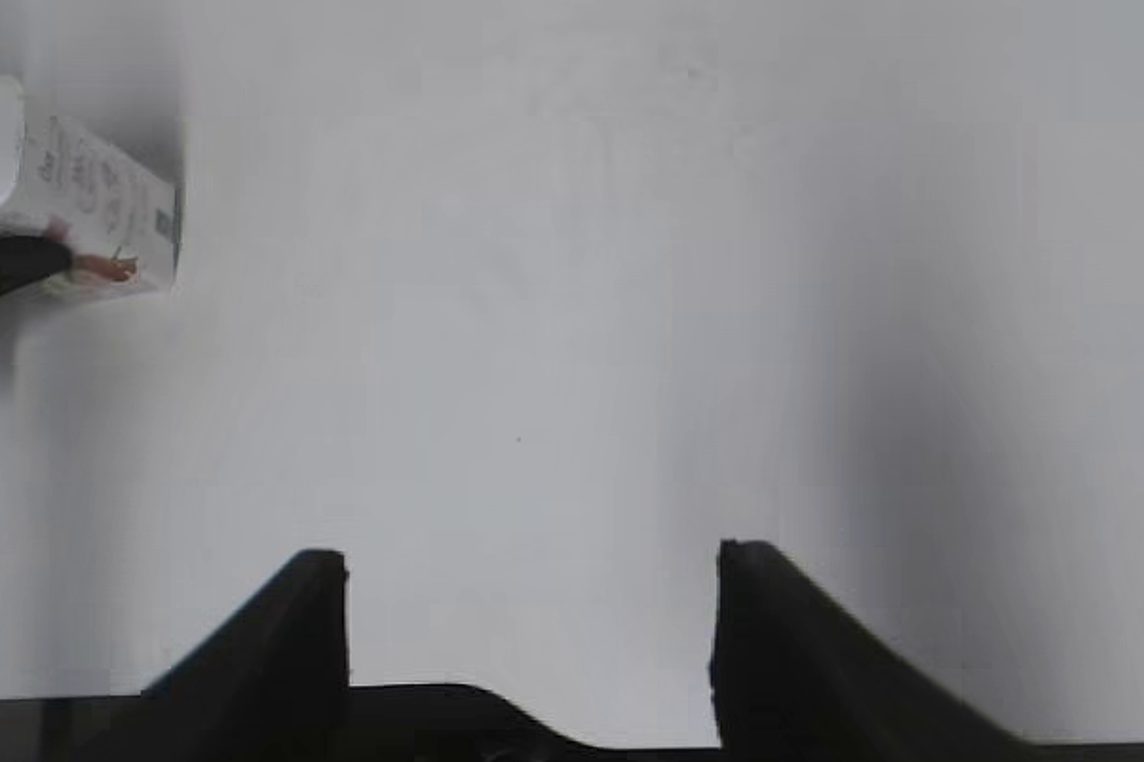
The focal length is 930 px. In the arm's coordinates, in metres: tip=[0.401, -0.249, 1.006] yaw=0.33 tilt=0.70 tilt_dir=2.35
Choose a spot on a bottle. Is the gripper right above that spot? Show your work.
Bottle: pixel (80, 190)
Going straight down, the gripper lands at: (739, 604)
Error right in the picture ≈ -0.239 m
Error up in the picture ≈ 0.163 m
Picture right, in the arm's axes = (cos(yaw), sin(yaw)) = (cos(0.33), sin(0.33)) = (0.946, 0.324)
Picture up, in the arm's axes = (-sin(yaw), cos(yaw)) = (-0.324, 0.946)
Move = error right × picture right + error up × picture up = -0.239 × (0.946, 0.324) + 0.163 × (-0.324, 0.946) = (-0.279, 0.077) m
Goal = tip + move = (0.401, -0.249) + (-0.279, 0.077) = (0.122, -0.172) m
Distance to move = √((-0.279)² + 0.077²) = 0.289 m
Lined up (within 0.02 m)? 0.289 ≥ 0.02, so no
